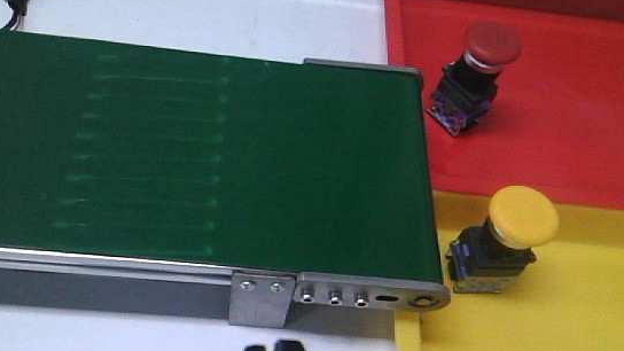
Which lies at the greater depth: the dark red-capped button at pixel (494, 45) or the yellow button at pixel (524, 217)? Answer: That's the dark red-capped button.
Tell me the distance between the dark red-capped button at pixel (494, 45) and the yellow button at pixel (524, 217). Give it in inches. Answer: Best guess: 5.2 in.
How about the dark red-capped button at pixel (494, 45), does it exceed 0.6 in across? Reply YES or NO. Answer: YES
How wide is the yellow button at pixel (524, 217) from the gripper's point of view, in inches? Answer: Close to 1.4 in.
